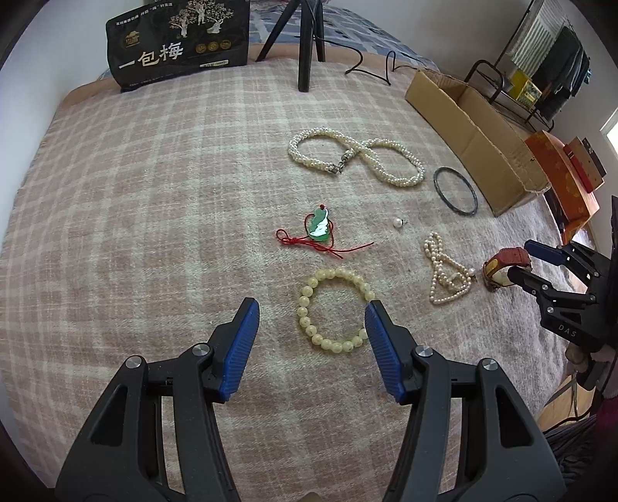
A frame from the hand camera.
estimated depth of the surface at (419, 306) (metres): 0.179
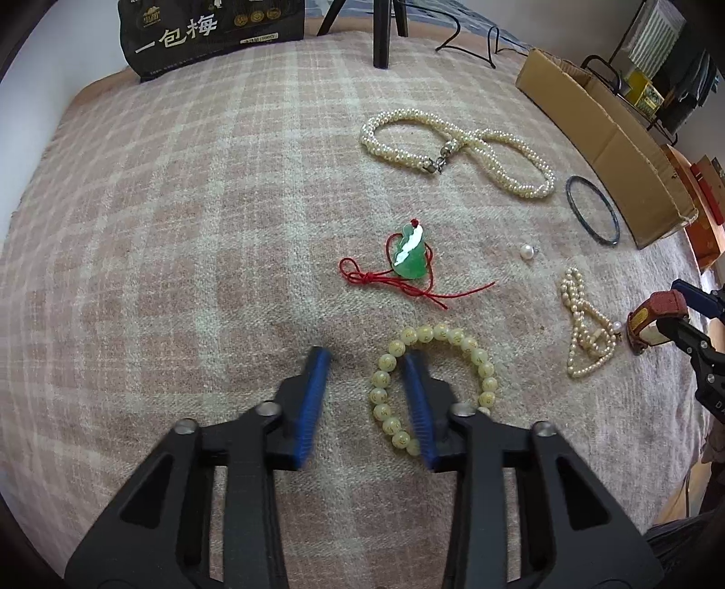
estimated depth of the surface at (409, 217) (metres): 0.146
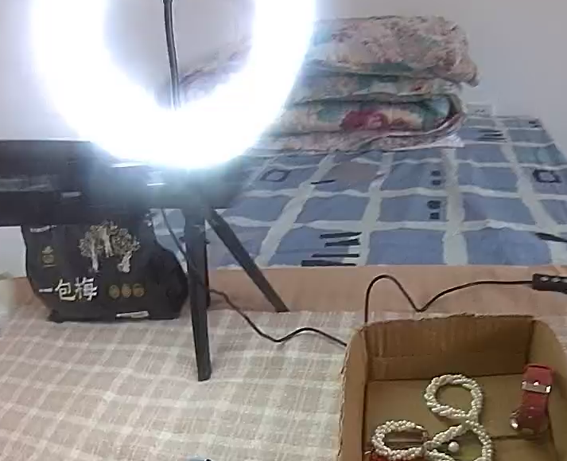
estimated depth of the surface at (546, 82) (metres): 1.396
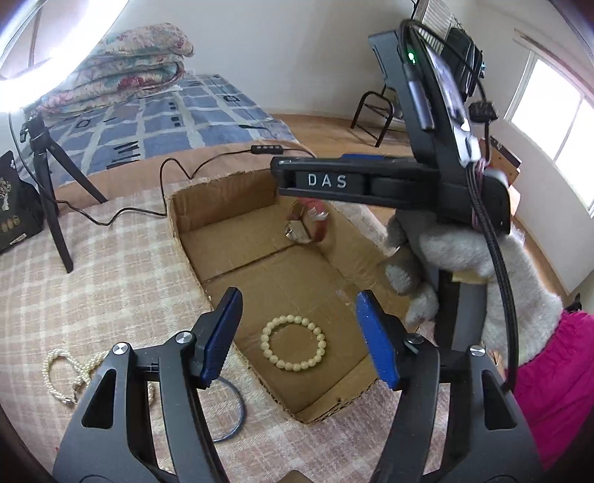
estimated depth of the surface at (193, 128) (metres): 0.507
